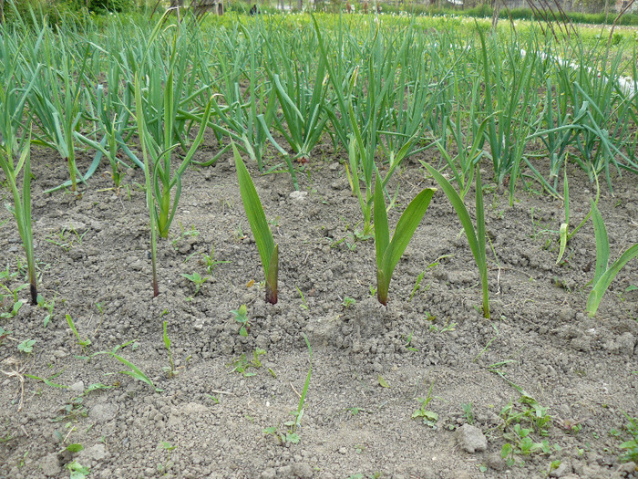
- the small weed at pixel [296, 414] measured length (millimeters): 129
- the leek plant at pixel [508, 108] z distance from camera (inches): 52
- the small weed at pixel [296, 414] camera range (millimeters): 861
